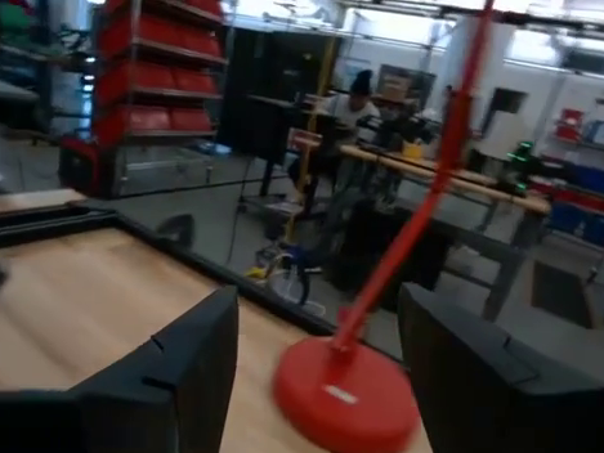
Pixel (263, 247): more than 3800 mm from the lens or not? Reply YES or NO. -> NO
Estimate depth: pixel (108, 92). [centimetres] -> 306.0
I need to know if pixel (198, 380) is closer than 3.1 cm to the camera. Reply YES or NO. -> NO
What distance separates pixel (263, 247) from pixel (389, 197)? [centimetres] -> 93.8
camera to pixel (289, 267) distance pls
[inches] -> 96.4
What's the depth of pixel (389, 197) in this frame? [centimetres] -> 265.3
